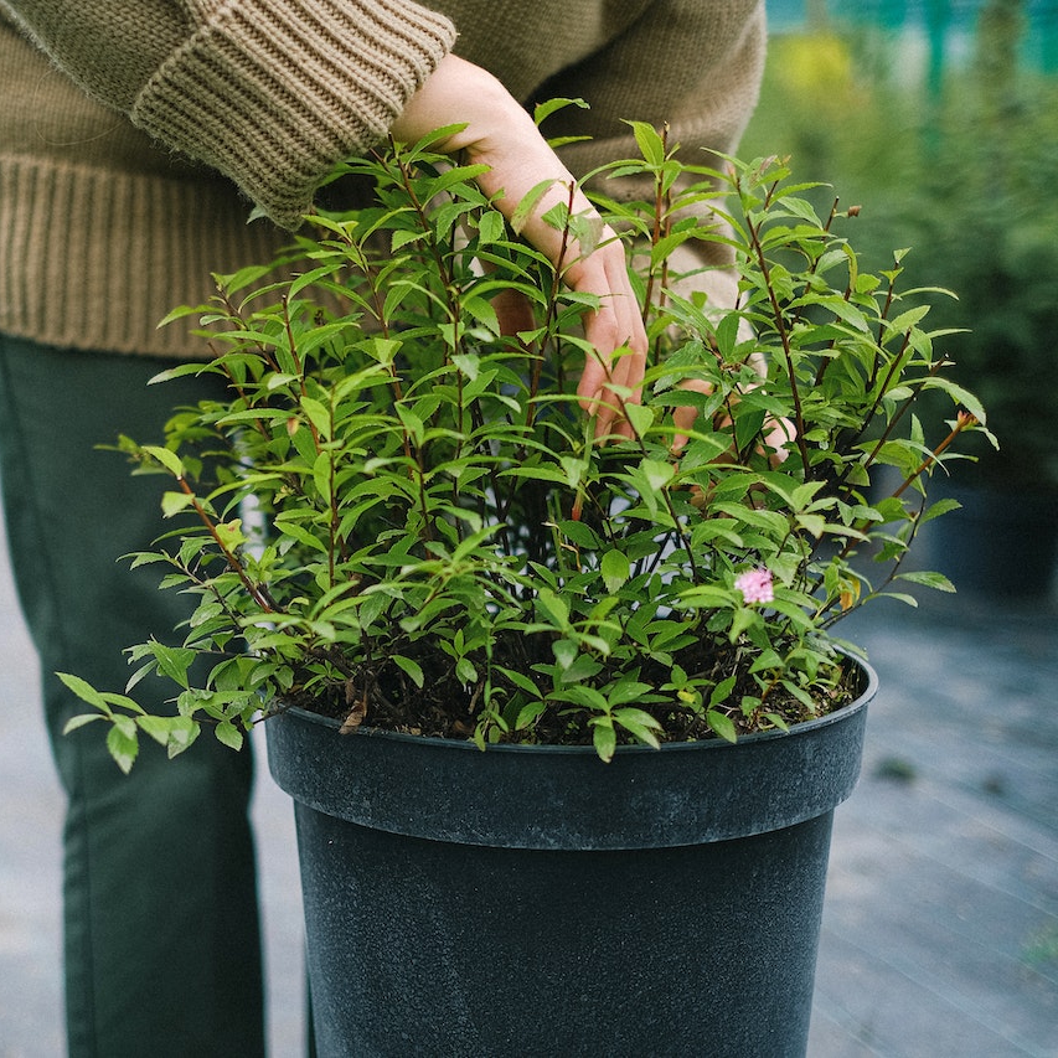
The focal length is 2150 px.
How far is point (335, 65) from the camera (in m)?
1.338
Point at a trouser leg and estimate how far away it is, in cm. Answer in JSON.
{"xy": [156, 814], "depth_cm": 162.7}
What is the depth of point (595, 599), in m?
1.280
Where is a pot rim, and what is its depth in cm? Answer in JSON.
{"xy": [571, 785], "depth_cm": 122.8}
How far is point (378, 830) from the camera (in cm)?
128.7
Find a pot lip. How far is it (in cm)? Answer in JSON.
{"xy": [620, 751], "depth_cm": 121.7}
